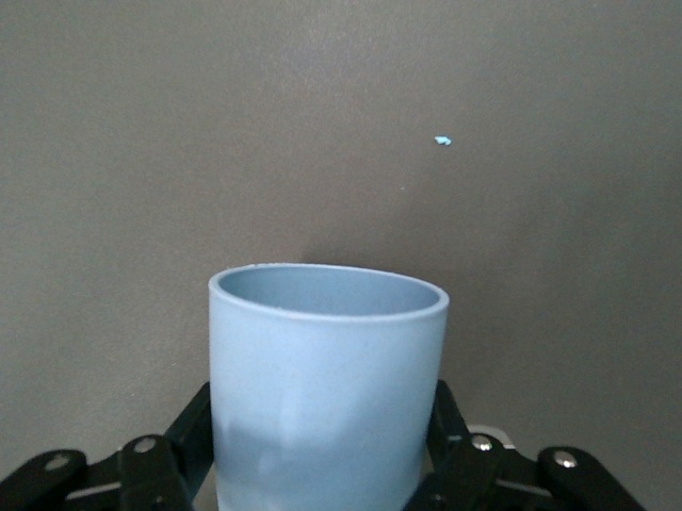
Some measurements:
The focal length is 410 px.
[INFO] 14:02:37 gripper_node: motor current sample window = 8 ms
- Please tell me the depth of the cup at (325, 384) as seen from the camera.
- roughly 100 mm
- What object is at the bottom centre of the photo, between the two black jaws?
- It is a plain light blue cup.
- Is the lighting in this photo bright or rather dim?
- Rather dim.
- So how far away from us is pixel (389, 275) in this picture?
- roughly 161 mm
- Find the distance between pixel (131, 468) and the camera.
- roughly 100 mm
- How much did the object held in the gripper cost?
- Can't tell from the photo.
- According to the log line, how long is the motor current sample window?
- The motor current sample window is 8 ms.
